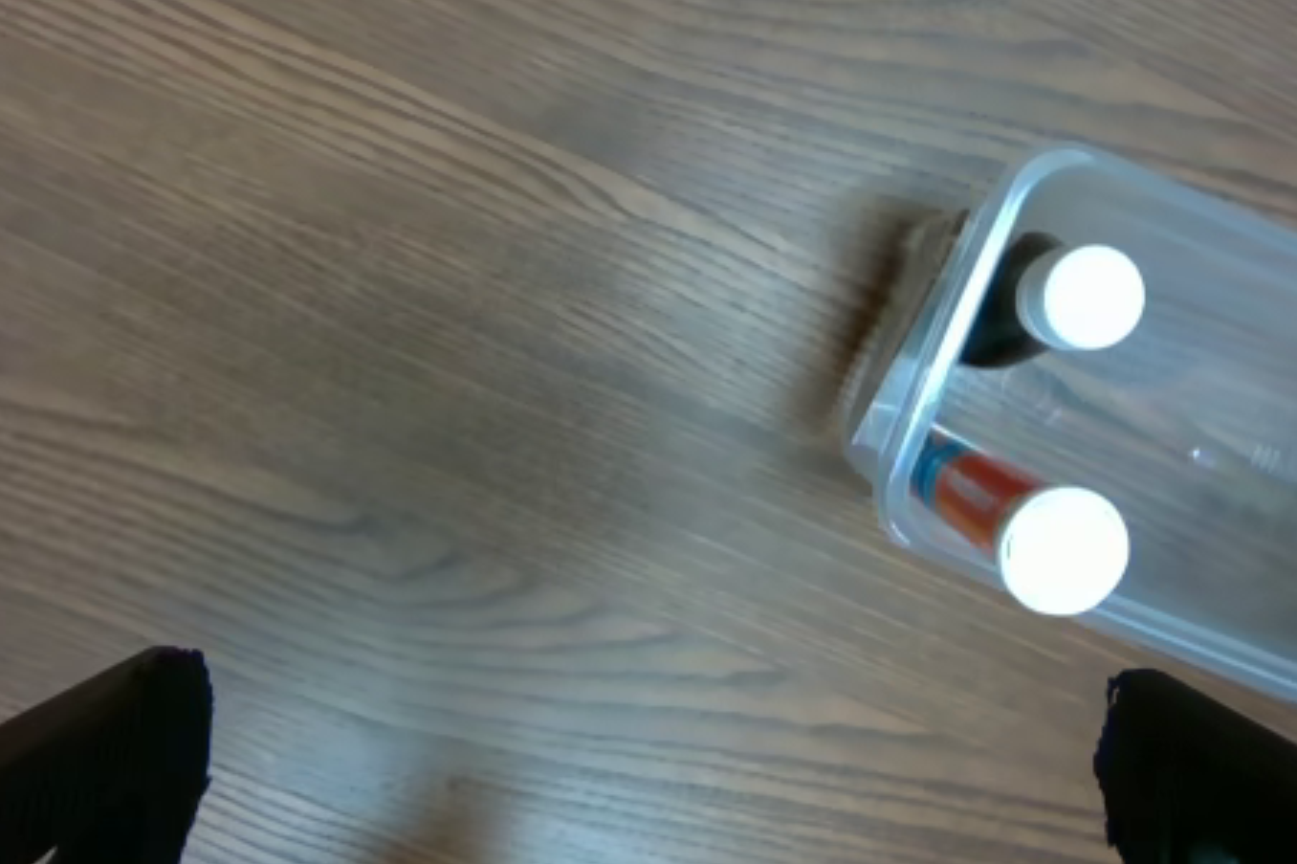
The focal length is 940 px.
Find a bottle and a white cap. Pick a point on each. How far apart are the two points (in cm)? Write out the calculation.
Bottle: pixel (1066, 294), depth ≈ 26.1 cm
White cap: pixel (1066, 546), depth ≈ 24.0 cm
Gap in the image plane ≈ 6.8 cm
Depth gap = 26.1 - 24.0 = 2.1 cm
Distance = sqrt(gap in the image plane^2 + depth gap^2) = sqrt(6.8^2 + 2.1^2) = 7.1 cm
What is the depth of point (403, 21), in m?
0.355
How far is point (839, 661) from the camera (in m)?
0.387
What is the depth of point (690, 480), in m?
0.376
